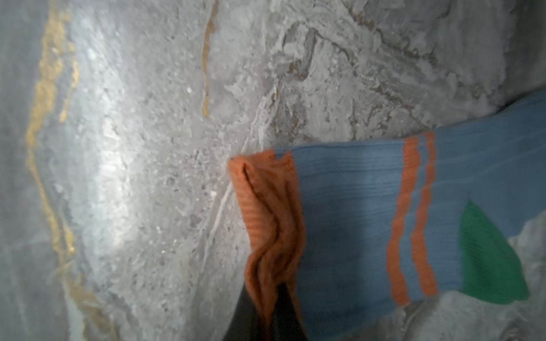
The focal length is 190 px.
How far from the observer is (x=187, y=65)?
0.08 m

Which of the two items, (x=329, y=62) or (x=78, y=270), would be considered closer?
(x=78, y=270)

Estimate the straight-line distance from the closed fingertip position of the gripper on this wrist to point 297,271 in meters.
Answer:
0.02

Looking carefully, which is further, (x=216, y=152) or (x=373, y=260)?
(x=373, y=260)

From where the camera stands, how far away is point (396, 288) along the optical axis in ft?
0.39

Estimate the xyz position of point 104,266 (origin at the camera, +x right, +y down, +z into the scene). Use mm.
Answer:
(-66, 39, 80)

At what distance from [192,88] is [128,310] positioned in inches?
3.73

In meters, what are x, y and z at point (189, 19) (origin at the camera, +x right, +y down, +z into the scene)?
(-0.031, -0.058, 0.081)

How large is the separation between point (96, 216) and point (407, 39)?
180 mm

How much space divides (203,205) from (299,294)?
0.07 m

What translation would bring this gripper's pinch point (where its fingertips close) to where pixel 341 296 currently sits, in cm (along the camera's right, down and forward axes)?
(4.6, 1.9, 1.4)

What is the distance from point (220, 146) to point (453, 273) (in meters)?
0.17

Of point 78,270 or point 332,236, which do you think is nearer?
point 78,270

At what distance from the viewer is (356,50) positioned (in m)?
0.10

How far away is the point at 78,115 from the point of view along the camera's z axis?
2.90 inches

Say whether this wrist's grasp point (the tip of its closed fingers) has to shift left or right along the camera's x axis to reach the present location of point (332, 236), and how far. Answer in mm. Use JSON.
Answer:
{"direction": "right", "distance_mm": 39}

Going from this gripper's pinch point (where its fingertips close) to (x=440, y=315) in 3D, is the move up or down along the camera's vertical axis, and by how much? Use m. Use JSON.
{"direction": "down", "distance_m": 0.051}

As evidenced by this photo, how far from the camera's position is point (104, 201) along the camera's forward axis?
0.255 feet

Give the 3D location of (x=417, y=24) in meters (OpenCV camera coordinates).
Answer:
(0.091, -0.078, 0.113)

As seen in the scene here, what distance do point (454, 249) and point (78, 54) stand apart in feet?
0.74

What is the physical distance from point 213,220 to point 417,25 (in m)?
0.15

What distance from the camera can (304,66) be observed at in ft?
0.31

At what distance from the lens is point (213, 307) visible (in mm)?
93

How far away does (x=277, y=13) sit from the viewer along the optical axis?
0.09 meters

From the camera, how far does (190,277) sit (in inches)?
3.50
